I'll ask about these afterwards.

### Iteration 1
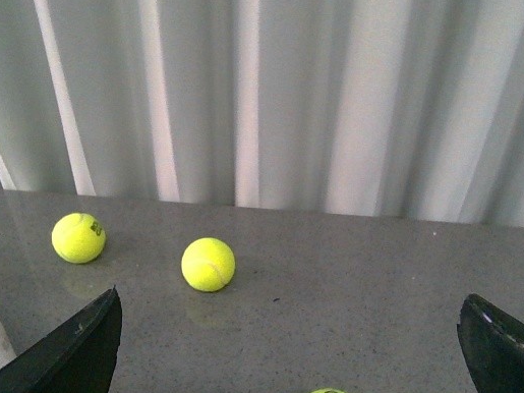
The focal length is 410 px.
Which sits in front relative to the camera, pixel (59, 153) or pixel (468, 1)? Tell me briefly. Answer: Looks like pixel (468, 1).
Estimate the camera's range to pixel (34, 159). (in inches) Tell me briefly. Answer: 28.1 inches, roughly.
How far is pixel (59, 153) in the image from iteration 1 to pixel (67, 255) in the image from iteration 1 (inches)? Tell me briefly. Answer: My estimate is 10.2 inches.

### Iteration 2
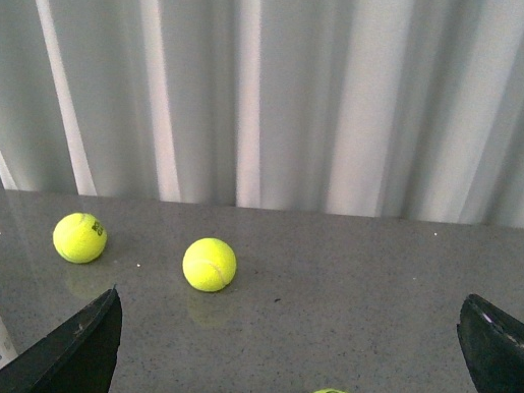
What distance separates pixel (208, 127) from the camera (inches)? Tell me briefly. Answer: 26.4 inches.
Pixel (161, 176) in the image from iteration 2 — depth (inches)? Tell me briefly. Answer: Approximately 27.7 inches.
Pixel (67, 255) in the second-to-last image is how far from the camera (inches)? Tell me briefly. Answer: I'd say 20.9 inches.
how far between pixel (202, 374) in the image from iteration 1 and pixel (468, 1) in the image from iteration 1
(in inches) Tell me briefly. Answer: They're about 22.9 inches apart.
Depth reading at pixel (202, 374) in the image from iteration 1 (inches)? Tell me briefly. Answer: It's roughly 15.9 inches from the lens.
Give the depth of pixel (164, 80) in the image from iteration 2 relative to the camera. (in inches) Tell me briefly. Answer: Depth: 24.0 inches.
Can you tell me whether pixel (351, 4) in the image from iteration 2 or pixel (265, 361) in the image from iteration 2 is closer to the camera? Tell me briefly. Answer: Pixel (265, 361) in the image from iteration 2 is in front.
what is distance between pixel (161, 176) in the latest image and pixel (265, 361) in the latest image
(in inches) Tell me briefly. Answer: Around 15.5 inches.
